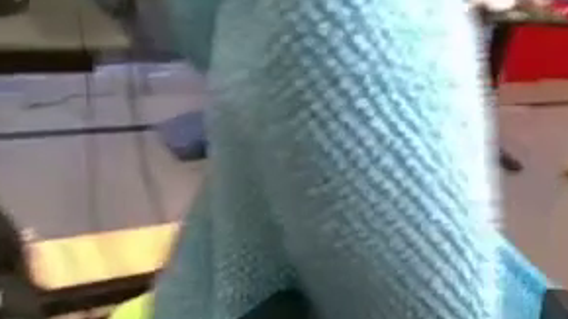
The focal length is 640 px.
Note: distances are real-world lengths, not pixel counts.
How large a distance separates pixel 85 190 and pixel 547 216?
1969 mm

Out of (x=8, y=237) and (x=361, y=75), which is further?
(x=8, y=237)

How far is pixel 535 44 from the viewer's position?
4.209 m

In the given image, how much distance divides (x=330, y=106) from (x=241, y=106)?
1.5 centimetres

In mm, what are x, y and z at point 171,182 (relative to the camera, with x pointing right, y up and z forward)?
(-448, -101, 2685)

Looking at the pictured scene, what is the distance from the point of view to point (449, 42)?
91 mm

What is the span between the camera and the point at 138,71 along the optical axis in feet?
12.348

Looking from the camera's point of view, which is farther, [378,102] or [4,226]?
[4,226]

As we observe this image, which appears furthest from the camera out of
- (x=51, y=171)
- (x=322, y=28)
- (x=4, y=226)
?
(x=51, y=171)

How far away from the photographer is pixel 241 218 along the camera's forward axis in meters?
0.103

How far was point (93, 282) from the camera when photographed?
0.673m

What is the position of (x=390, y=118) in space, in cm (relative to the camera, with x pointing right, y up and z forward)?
(1.5, 0.6, 8.7)

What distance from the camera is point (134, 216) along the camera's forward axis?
242.1 cm

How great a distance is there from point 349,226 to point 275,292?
0.069 ft

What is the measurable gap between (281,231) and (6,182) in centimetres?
263.7

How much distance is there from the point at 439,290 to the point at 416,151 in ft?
0.069

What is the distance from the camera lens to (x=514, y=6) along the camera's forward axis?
2.863m

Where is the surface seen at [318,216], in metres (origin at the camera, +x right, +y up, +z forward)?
(0.005, -0.008, 0.092)

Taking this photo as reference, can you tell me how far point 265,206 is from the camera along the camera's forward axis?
3.89 inches

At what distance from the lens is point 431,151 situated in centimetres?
8.8

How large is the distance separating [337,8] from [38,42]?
0.946 metres

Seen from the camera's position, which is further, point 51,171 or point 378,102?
point 51,171

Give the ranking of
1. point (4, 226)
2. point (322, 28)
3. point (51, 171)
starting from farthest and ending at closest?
1. point (51, 171)
2. point (4, 226)
3. point (322, 28)
